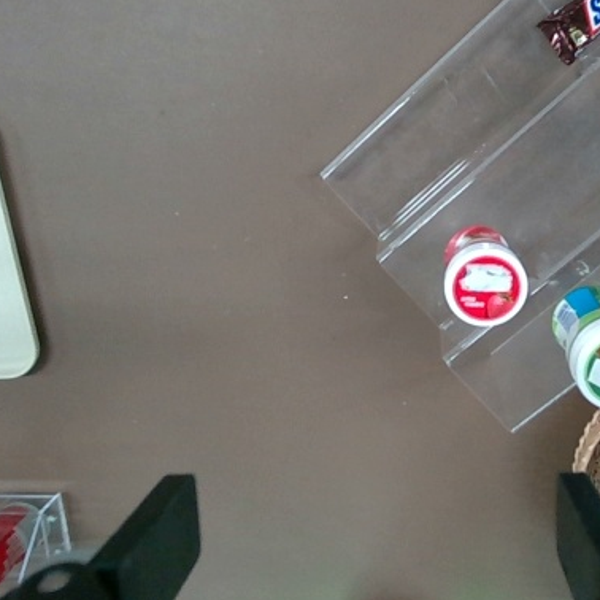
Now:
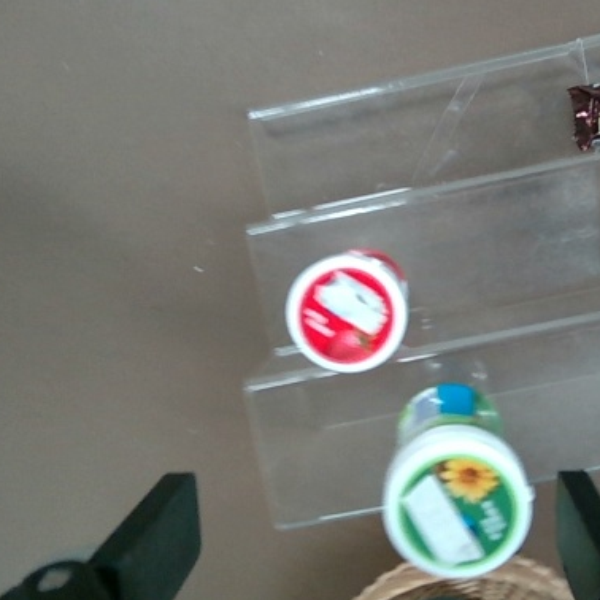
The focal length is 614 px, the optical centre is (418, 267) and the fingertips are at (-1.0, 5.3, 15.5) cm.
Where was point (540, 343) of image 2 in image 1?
out of view
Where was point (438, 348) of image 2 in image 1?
[551, 272]
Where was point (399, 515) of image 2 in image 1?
[590, 388]
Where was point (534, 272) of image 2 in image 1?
[584, 179]
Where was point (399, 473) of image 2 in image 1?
[578, 367]
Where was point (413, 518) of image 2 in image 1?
out of view
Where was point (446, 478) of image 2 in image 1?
out of view
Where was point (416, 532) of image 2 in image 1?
out of view
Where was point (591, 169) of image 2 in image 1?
[585, 82]
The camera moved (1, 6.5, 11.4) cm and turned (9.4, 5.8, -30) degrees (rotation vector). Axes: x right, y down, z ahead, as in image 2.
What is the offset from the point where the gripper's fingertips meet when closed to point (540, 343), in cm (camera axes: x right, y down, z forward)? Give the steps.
Same point in image 1: out of view, so can't triangulate
Depth ≈ 30.7 cm
Right of the camera = (x − centre x) × depth / focal length = (540 − 418) × 30.7 / 614 = 6.1 cm
Down from the camera = (y − centre y) × depth / focal length = (343 − 267) × 30.7 / 614 = 3.8 cm
Offset = (right, down, depth) − fingertips = (6.1, 3.8, 30.7) − (-1.0, 5.3, 15.5) = (7.1, -1.5, 15.2) cm
Would the fingertips close on that exact spot? no
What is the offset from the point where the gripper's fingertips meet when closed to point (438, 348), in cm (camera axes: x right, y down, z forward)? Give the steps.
Same point in image 1: (551, 272)
Lens distortion: small
With the camera's turn undone = (551, 272) rotated by (-9.4, -5.8, 30) degrees = (446, 419)
Disparity in y = 419 − 348 = 71 px
Pixels from centre = 419 − 267 = 152 px
Depth = (focal length × move down − pixels from centre × move ahead) / disparity = (614 × 6.5 − 152 × 11.4) / 71 = (3991 − 1732.8) / 71 = 2258.2 / 71 = 31.8 cm
Right of the camera = (x − centre x) × depth / focal length = (438 − 418) × 31.8 / 614 = 1.0 cm
Down from the camera = (y − centre y) × depth / focal length = (348 − 267) × 31.8 / 614 = 4.2 cm
Offset = (right, down, depth) − fingertips = (1.0, 4.2, 31.8) − (-1.0, 5.3, 15.5) = (2.0, -1.1, 16.3) cm
Would the fingertips close on that exact spot? no
